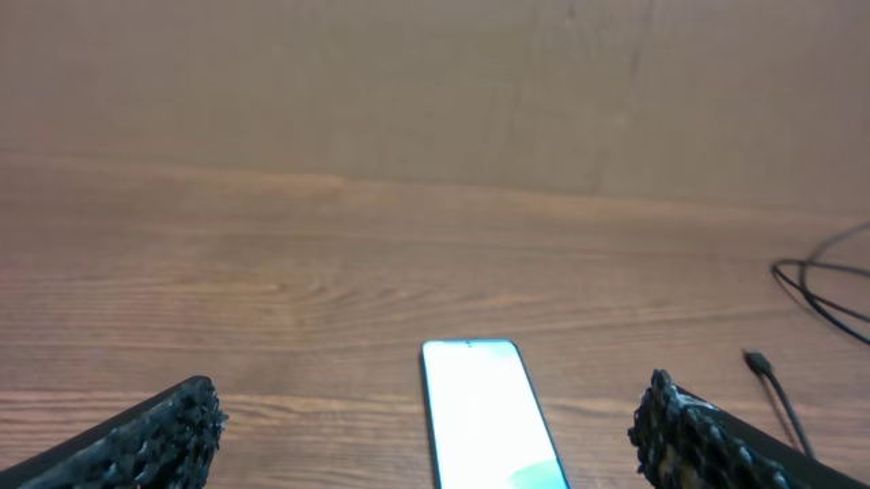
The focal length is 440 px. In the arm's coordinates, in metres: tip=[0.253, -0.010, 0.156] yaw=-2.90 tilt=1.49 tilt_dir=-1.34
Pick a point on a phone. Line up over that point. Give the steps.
Phone: at (494, 447)
Where the gripper would land: below the image
Error right in the image ~ 0.056 m
Error up in the image ~ 0.104 m
Image right, in the arm's axes = (cos(yaw), sin(yaw)) = (cos(-2.90), sin(-2.90)) = (-0.971, -0.239)
Image up, in the arm's axes = (-sin(yaw), cos(yaw)) = (0.239, -0.971)
Move = error right * image right + error up * image up = 0.056 * (-0.971, -0.239) + 0.104 * (0.239, -0.971) = (-0.030, -0.114) m
New position = tip + move = (0.253, -0.010) + (-0.030, -0.114) = (0.223, -0.124) m
Distance to move = sqrt((-0.030)**2 + (-0.114)**2) = 0.118 m
Lined up to begin with (within 0.02 m)? 0.118 >= 0.02, so no
